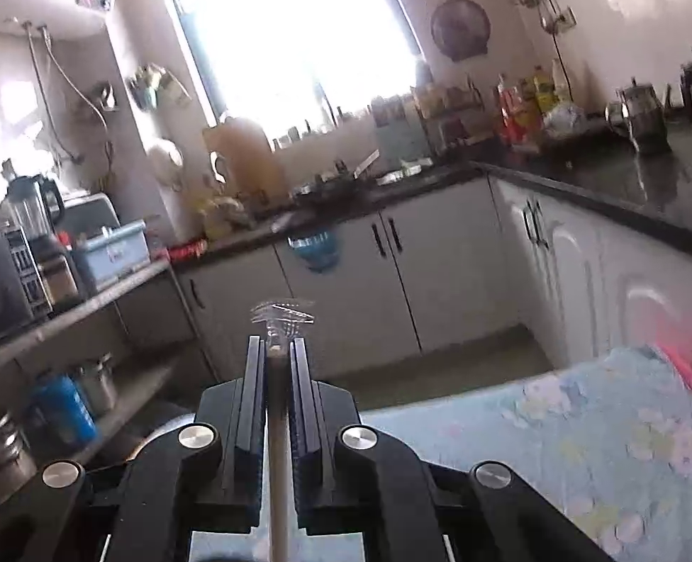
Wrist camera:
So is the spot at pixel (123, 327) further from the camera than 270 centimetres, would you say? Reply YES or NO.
NO
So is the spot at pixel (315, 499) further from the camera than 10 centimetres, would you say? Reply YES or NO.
NO
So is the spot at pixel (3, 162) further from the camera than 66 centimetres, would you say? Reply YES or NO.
YES
